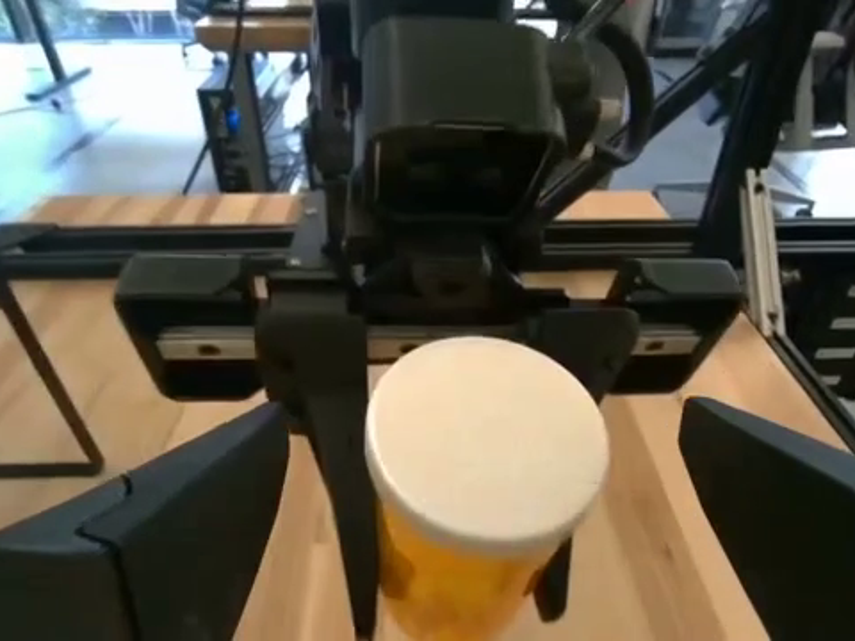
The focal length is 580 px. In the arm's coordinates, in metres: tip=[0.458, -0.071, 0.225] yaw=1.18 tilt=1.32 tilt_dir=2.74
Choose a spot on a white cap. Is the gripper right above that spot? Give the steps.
White cap: pixel (487, 433)
Going straight down, the gripper lands at: (485, 426)
Offset right in the image: about 0.000 m
Offset up in the image: about -0.008 m
Image right, in the arm's axes = (cos(yaw), sin(yaw)) = (cos(1.18), sin(1.18)) = (0.381, 0.925)
Image up, in the arm's axes = (-sin(yaw), cos(yaw)) = (-0.925, 0.381)
Move = offset right * image right + offset up * image up = 0.000 * (0.381, 0.925) + (-0.008) * (-0.925, 0.381) = (0.007, -0.003) m
Target = tip + move = (0.458, -0.071) + (0.007, -0.003) = (0.465, -0.074) m
Distance to move = sqrt(0.007^2 + (-0.003)^2) = 0.008 m
Lined up (within 0.02 m)? 0.008 < 0.02, so yes
